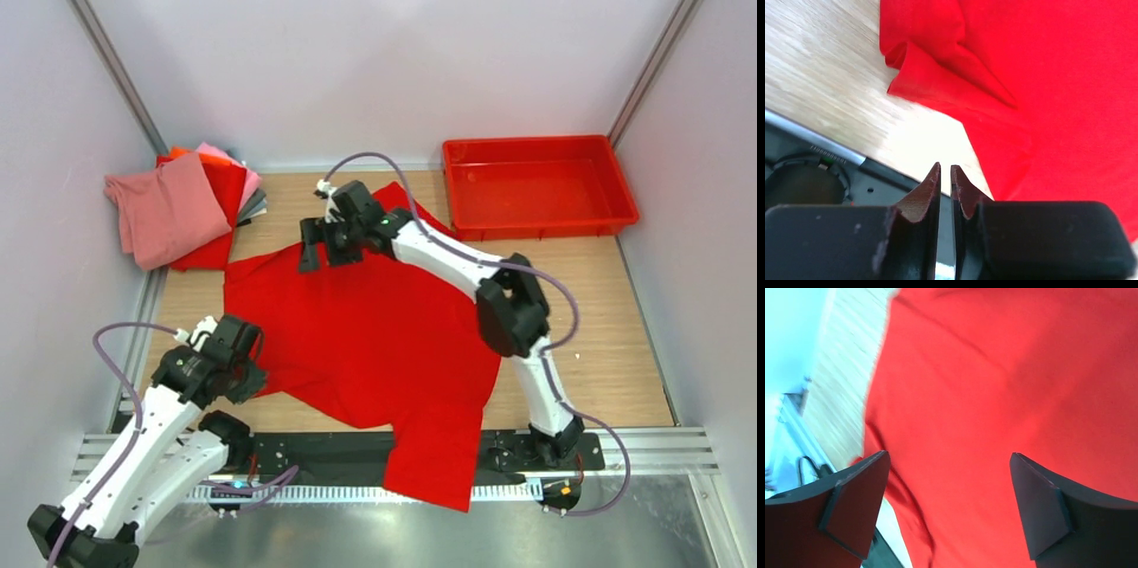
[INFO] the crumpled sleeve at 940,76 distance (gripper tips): 7 cm
